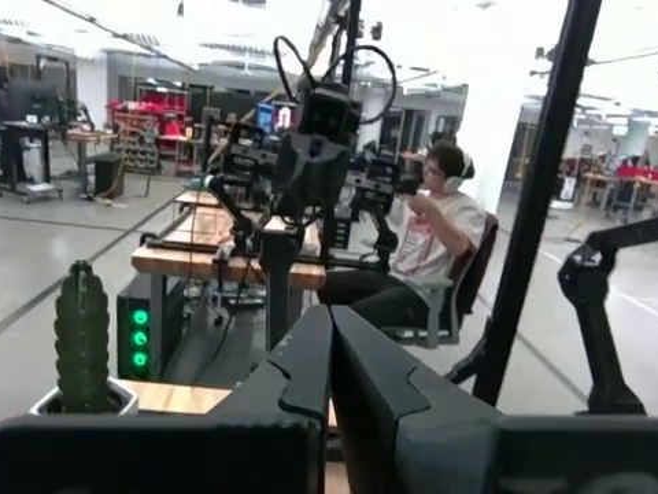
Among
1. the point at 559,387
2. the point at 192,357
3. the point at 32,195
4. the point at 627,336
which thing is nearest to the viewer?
the point at 192,357

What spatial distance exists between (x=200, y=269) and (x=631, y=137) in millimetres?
5622

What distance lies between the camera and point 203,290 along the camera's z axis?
292.2 centimetres

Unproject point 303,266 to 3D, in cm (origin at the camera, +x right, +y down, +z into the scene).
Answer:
(-11.2, 8.5, 190.0)

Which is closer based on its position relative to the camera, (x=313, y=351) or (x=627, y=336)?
(x=313, y=351)

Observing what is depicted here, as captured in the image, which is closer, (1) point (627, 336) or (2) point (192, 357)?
(2) point (192, 357)

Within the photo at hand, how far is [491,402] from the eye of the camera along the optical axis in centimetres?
78.1

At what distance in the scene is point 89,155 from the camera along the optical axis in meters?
6.016

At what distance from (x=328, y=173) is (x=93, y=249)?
14.749 ft

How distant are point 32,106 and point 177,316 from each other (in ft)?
15.277

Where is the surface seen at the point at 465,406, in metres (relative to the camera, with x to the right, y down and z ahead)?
(0.019, 0.022, 0.062)

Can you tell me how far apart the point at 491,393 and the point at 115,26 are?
6047mm

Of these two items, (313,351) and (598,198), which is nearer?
(313,351)

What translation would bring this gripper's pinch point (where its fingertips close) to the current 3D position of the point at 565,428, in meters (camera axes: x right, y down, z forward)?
(0.017, -0.006, -0.073)

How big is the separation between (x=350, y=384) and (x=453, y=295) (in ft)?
6.858

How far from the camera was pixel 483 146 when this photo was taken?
4.524 meters

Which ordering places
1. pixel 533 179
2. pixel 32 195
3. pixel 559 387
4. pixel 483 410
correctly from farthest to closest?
pixel 32 195 > pixel 559 387 > pixel 533 179 > pixel 483 410

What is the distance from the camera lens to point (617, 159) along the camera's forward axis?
5534 millimetres

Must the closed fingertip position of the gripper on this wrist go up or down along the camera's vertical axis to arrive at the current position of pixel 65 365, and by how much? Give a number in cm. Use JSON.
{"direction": "down", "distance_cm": 14.6}

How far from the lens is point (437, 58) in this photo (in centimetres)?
488.5

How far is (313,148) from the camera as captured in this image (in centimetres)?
46.9

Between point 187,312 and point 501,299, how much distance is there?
7.830 ft

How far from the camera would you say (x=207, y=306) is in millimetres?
3003

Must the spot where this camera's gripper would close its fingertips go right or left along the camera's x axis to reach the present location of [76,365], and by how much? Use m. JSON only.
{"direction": "left", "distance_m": 0.353}

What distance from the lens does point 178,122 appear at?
18.905 feet

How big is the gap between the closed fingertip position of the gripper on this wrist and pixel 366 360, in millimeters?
34

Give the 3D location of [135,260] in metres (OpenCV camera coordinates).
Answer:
(-0.803, 0.054, 1.780)
